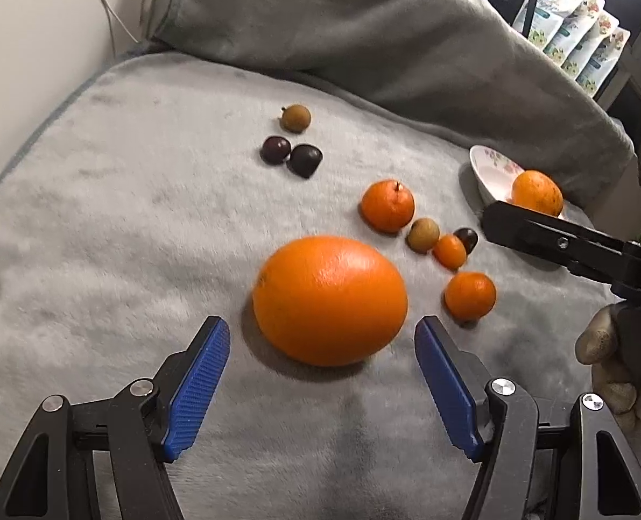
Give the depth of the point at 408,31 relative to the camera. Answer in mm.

305

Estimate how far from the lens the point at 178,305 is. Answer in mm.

155

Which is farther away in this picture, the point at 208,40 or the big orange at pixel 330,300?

point at 208,40

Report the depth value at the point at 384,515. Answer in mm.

122

